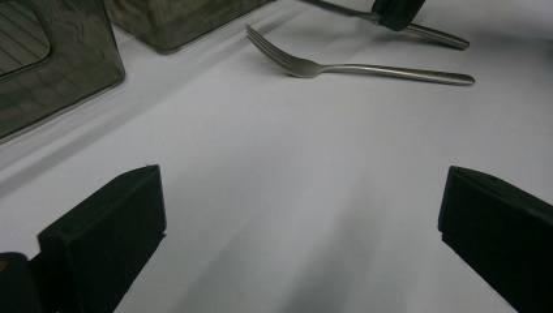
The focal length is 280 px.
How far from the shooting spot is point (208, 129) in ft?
0.569

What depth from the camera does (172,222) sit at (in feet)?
0.445

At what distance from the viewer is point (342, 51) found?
24.6cm

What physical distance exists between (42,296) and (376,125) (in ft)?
0.613

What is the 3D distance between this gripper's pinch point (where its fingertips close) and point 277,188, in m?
0.043

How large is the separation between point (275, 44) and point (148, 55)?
0.101 meters

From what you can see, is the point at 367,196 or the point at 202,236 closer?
the point at 202,236

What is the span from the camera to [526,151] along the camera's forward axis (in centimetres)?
19.7

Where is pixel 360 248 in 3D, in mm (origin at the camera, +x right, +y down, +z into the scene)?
(41, 45, 140)

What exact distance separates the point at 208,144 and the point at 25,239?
3.66 inches

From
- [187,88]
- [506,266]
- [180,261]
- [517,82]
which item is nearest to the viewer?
[506,266]

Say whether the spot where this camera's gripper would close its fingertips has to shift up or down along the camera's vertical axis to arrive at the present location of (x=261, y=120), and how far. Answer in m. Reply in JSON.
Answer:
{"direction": "up", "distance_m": 0.031}

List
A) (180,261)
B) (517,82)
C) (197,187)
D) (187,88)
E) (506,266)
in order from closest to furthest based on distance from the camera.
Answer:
(506,266), (180,261), (197,187), (187,88), (517,82)

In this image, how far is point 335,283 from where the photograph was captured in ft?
0.419

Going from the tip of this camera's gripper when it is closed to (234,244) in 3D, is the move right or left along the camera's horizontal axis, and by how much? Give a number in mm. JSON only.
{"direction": "left", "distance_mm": 30}

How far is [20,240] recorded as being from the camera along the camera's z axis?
12.2cm

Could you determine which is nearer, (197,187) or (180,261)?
(180,261)

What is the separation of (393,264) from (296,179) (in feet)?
0.211

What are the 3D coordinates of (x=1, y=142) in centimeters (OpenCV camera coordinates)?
(-14.5, -0.7, 14.8)

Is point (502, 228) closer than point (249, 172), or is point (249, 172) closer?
point (502, 228)

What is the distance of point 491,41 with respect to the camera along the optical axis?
295mm

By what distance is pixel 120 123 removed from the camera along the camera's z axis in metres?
0.168

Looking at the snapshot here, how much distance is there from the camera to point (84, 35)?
150 mm

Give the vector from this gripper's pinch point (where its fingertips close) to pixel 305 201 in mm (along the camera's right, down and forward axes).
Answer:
(6, 16, 38)

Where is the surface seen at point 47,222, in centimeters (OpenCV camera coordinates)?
(-10.5, 3.0, 12.8)

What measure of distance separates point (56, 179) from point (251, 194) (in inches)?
3.85

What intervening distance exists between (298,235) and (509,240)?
8.8 centimetres
